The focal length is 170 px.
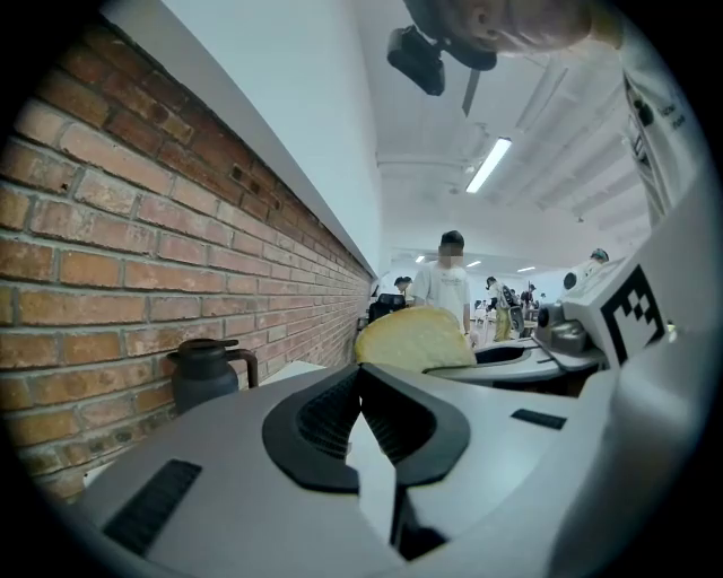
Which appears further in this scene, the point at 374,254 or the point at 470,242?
the point at 470,242

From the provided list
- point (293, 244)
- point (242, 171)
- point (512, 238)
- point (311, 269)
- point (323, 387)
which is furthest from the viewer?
point (512, 238)

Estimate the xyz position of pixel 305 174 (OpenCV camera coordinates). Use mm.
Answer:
(-156, -321, 426)

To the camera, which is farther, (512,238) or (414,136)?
(512,238)

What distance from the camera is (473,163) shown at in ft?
5.31

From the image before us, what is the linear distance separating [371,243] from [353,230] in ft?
2.73

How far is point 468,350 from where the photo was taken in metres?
0.13

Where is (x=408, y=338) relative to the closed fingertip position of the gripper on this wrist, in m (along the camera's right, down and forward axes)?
(0.035, -0.007, 0.035)

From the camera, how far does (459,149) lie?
5.864 feet

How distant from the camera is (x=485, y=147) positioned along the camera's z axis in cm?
140.6

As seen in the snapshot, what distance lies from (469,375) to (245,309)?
0.52 m

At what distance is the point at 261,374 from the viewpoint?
1.607 feet

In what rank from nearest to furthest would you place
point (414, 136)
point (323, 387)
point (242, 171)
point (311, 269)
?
point (323, 387), point (242, 171), point (311, 269), point (414, 136)

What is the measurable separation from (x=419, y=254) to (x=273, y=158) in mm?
3516

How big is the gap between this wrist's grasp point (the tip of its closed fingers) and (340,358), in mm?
1527

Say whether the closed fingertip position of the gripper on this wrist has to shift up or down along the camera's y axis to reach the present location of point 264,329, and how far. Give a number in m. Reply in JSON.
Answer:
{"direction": "down", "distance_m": 0.091}

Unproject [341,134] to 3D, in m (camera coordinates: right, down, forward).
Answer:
(-0.085, -0.706, 0.637)

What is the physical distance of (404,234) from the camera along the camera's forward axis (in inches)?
129.03

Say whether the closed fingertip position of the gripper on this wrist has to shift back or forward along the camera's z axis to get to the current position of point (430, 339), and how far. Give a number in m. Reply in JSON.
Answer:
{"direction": "forward", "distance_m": 0.028}

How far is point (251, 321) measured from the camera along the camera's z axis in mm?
453

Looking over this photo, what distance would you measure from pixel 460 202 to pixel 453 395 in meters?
4.06

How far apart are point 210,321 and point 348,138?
3.304ft

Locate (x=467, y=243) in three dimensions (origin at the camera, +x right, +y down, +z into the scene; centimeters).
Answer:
(221.6, -88.5, 313.3)

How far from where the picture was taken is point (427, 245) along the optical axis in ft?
10.65

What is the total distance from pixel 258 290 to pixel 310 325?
425 mm

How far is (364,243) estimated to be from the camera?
1.42m

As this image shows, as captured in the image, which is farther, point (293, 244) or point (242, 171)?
point (293, 244)
